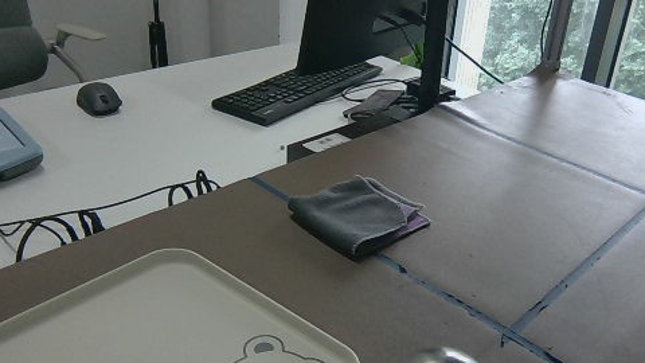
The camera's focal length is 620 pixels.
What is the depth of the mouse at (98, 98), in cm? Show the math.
Real size ≈ 7.0 cm
Edges: (86, 111), (111, 86)
Size in pixels = sqrt((111 - 86)^2 + (111 - 86)^2) = 35 px
Depth = focal length * real size / size in pixels = 620 * 7.0 / 35 = 124.0 cm
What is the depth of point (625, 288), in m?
0.68
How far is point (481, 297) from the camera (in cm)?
64.1
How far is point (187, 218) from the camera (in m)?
0.72
